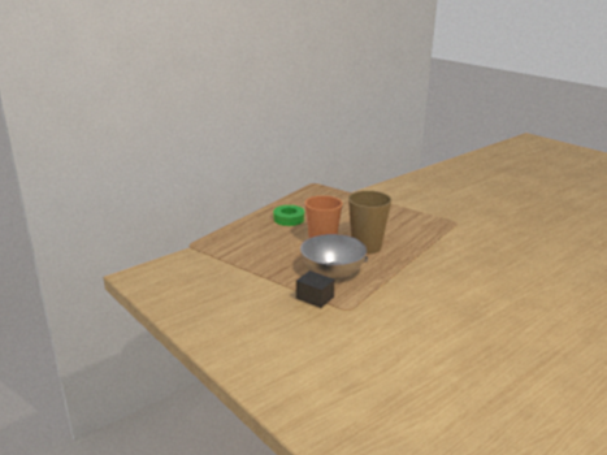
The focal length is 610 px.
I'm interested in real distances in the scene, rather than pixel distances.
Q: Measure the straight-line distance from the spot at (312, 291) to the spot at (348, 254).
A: ~5.7in
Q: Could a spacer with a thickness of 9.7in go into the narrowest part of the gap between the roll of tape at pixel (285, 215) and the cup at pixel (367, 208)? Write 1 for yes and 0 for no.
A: 0
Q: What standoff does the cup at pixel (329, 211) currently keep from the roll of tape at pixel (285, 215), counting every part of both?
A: ~2.6in
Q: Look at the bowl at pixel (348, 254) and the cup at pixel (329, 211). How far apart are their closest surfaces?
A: ~0.7in
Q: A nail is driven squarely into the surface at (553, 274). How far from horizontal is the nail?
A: ~90°
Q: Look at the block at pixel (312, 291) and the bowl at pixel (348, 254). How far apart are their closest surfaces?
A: ~0.5in
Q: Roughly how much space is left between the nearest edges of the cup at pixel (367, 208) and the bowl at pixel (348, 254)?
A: ~1.1in
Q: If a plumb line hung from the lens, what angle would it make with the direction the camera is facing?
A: ~64°
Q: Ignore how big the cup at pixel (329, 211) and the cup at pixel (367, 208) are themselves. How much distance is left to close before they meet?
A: ~0.4in
